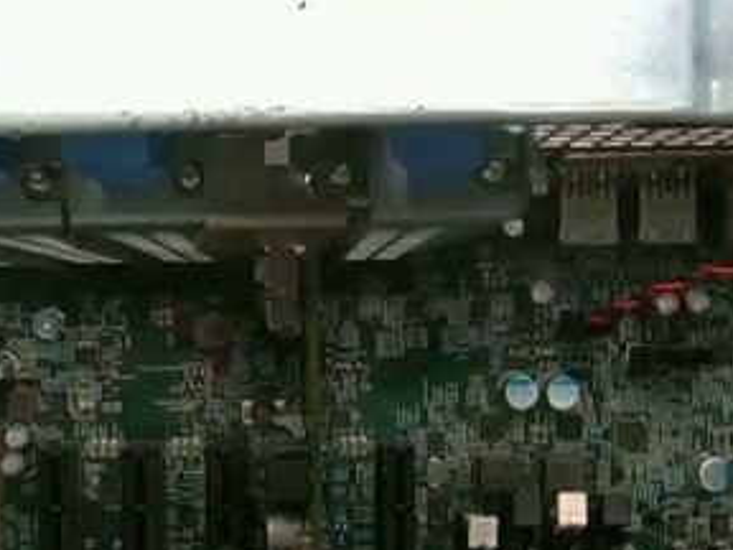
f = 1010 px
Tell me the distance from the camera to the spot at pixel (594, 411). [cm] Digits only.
24.8
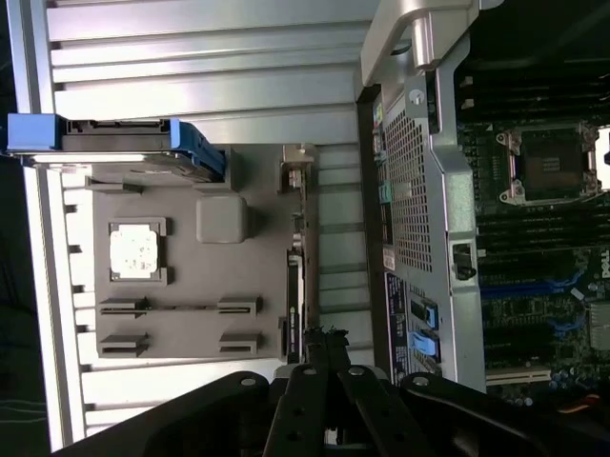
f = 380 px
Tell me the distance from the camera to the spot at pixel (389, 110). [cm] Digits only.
29.8
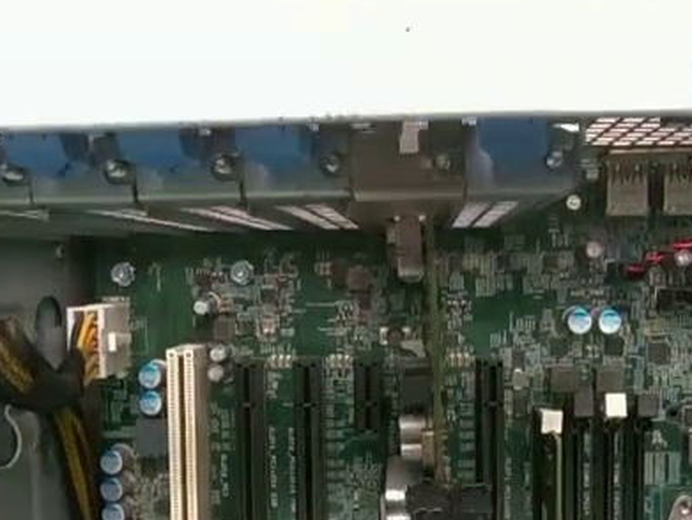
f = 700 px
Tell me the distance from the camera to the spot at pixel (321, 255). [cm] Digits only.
24.0
